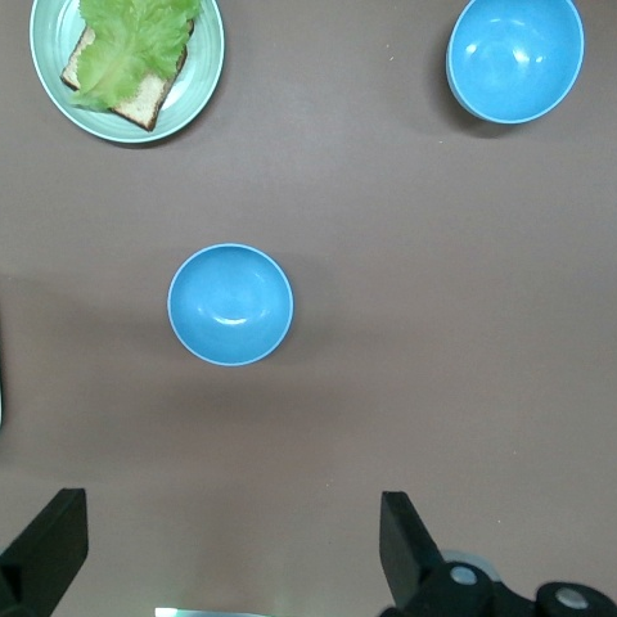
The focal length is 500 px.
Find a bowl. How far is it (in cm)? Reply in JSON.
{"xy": [516, 50], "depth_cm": 52.6}
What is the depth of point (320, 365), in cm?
60.9
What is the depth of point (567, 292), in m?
0.591
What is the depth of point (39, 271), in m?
0.584
